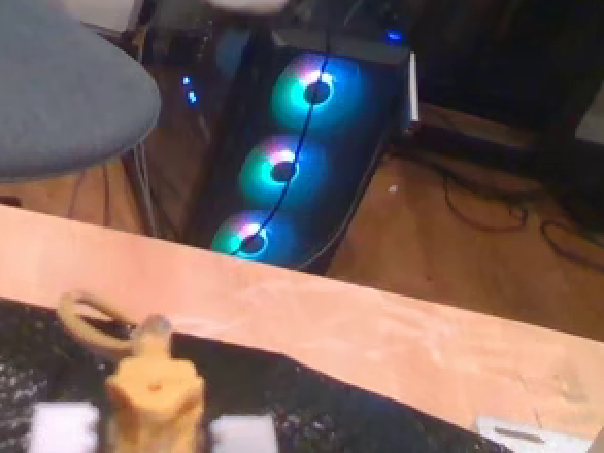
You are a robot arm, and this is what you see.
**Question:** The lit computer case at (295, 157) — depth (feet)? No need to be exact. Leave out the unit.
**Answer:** 6

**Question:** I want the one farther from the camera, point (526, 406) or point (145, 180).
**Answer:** point (145, 180)

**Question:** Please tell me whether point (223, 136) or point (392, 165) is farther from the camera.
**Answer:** point (392, 165)

